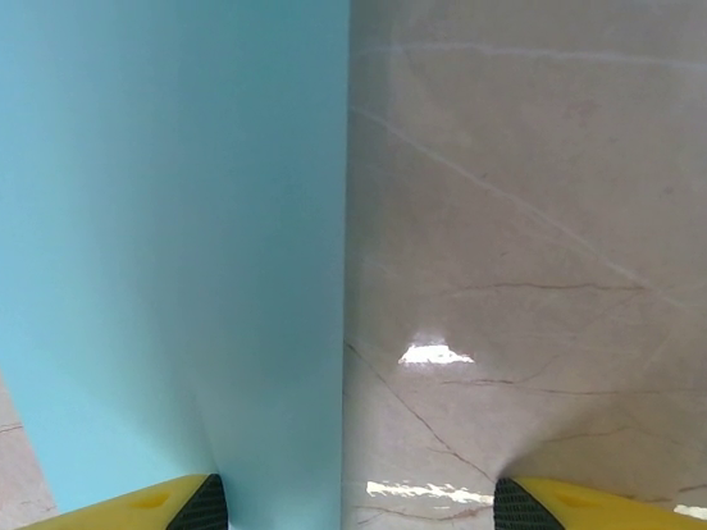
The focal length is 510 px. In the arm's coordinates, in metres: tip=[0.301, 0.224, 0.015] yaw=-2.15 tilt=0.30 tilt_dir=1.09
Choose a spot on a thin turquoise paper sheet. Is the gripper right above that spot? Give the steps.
Thin turquoise paper sheet: pixel (150, 146)
Spot straight below the gripper: (374, 473)
Error right in the picture ~ -0.035 m
Error up in the picture ~ 0.061 m
Picture right, in the arm's axes = (cos(yaw), sin(yaw)) = (cos(-2.15), sin(-2.15)) = (-0.547, -0.837)
Picture up, in the arm's axes = (-sin(yaw), cos(yaw)) = (0.837, -0.547)
Move = error right * picture right + error up * picture up = -0.035 * (-0.547, -0.837) + 0.061 * (0.837, -0.547) = (0.070, -0.004) m
Goal = tip + move = (0.301, 0.224) + (0.070, -0.004) = (0.371, 0.220) m
Distance to move = sqrt(0.070**2 + (-0.004)**2) = 0.070 m
Lined up (within 0.02 m)? 0.070 >= 0.02, so no
